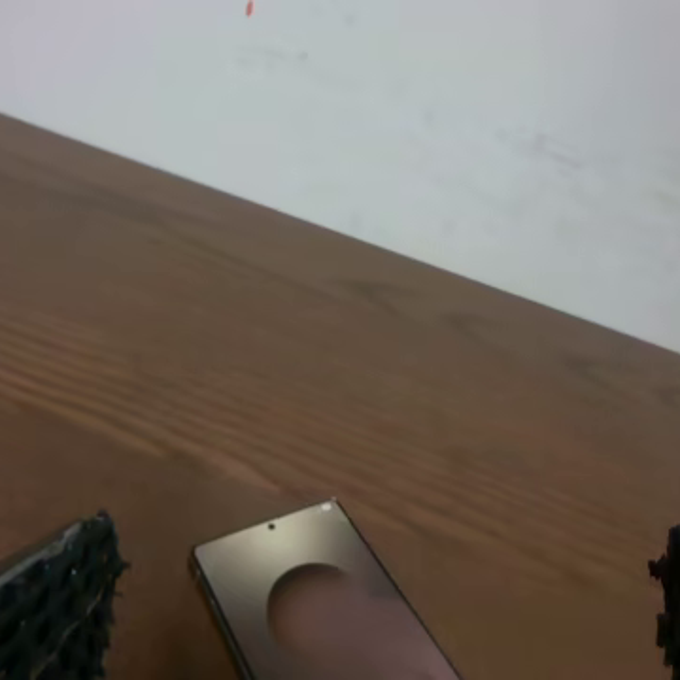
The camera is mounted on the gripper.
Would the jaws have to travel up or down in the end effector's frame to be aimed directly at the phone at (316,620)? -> Down.
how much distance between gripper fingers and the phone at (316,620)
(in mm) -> 181 mm.
